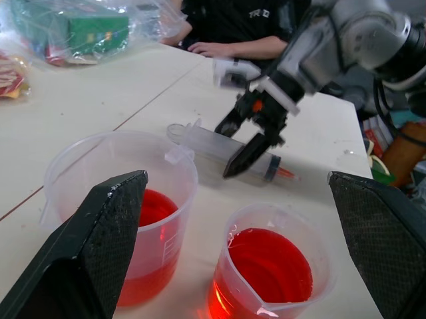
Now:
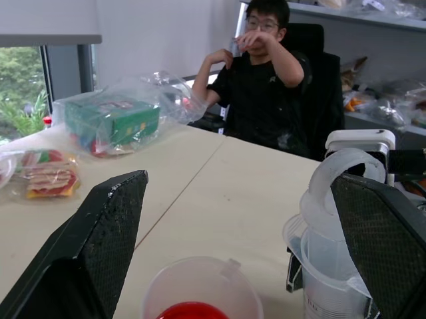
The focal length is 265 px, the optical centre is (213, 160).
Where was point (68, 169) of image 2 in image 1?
[13, 70]
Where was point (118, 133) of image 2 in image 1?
[75, 37]
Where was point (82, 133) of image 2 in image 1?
[33, 36]
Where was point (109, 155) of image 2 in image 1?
[67, 63]
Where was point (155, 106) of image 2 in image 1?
[121, 10]
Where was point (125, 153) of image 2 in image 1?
[87, 64]
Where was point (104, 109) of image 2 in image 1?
[59, 8]
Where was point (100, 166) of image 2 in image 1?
[57, 74]
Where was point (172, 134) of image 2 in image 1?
[144, 51]
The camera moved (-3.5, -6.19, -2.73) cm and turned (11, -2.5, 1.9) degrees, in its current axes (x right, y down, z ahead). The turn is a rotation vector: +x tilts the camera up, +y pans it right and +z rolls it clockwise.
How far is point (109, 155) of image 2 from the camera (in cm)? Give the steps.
Same point in image 1: (67, 63)
Lens distortion: small
Without the rotation = (67, 63) rotated by (-11, 2.5, -1.9) degrees = (86, 123)
Shift in y = 123 - 155 = -32 px
Pixels from centre = 123 - 160 = -37 px
Depth = (focal length × move down - pixels from centre × move ahead) / shift = (265 × (-6.19) - (-37) × (-2.73)) / (-32) = (-1640.35 - 101.01) / (-32) = -1741.36 / (-32) = 54.4 cm
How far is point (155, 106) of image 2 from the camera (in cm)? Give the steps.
Same point in image 1: (121, 10)
Lens distortion: small
Without the rotation = (121, 10) rotated by (-11, 2.5, -1.9) degrees = (137, 75)
Shift in y = 75 - 106 = -31 px
Pixels from centre = 75 - 160 = -85 px
Depth = (focal length × move down - pixels from centre × move ahead) / shift = (265 × (-6.19) - (-85) × (-2.73)) / (-31) = (-1640.35 - 232.05) / (-31) = -1872.4 / (-31) = 60.4 cm
